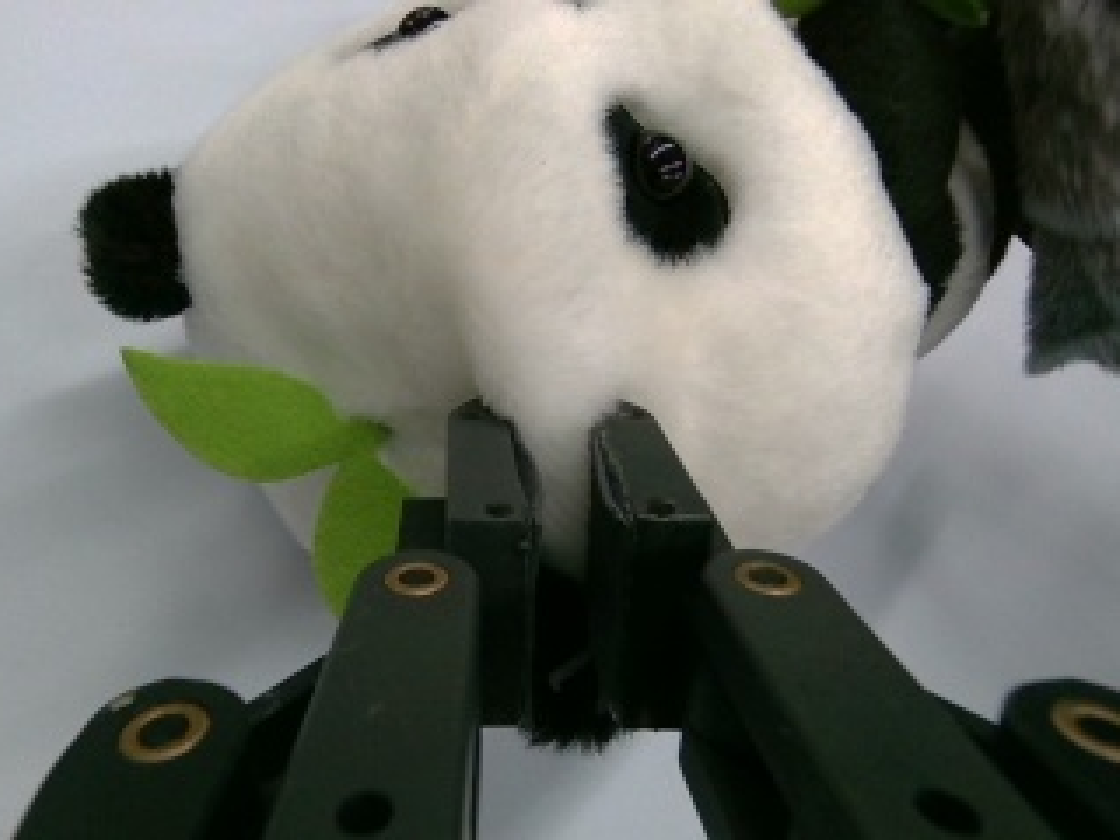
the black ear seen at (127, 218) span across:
16 millimeters
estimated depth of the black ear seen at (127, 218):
130 millimeters
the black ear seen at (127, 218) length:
25 millimeters
